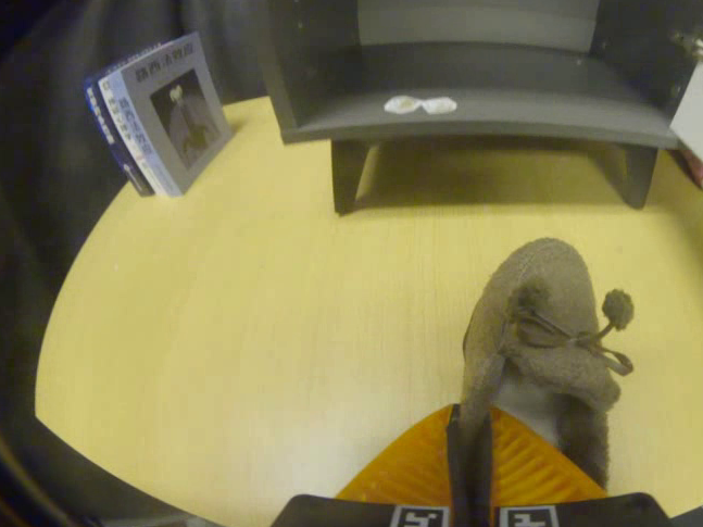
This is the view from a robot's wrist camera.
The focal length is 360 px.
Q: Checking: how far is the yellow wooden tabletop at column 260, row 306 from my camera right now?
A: About 313mm.
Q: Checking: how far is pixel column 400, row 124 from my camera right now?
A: About 248mm.
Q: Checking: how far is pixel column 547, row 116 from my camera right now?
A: About 231mm.
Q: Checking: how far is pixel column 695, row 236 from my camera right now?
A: About 252mm.
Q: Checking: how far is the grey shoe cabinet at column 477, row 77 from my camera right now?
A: About 300mm.
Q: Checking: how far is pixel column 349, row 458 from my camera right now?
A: About 211mm.
